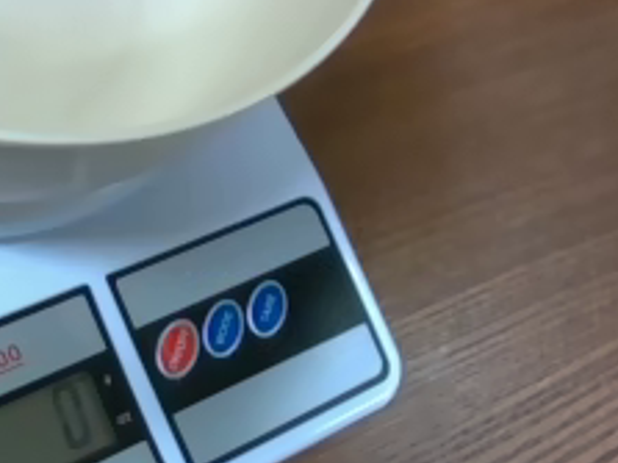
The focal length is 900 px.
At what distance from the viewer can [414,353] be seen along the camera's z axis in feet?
0.931

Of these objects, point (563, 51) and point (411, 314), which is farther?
point (563, 51)

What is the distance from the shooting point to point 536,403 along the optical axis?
0.297 metres

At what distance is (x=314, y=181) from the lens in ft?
0.863

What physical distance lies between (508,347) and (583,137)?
9.1cm

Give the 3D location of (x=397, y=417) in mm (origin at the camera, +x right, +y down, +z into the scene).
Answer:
(25, 55, 273)

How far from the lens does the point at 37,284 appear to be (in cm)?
21.3

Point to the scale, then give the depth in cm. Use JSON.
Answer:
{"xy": [40, 453], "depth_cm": 20.3}

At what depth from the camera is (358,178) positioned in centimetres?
29.9

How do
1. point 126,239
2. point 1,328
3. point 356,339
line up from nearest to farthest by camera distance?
point 1,328, point 126,239, point 356,339

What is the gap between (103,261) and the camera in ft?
0.734

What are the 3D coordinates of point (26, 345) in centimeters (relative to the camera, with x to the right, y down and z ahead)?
(-6.7, 2.7, 20.7)

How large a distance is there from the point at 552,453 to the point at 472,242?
0.070m

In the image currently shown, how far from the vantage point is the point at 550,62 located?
0.358 metres

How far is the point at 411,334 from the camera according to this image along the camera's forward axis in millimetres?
286

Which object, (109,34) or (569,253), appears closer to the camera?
(109,34)

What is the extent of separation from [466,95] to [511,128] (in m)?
0.019

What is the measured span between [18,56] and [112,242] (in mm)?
51
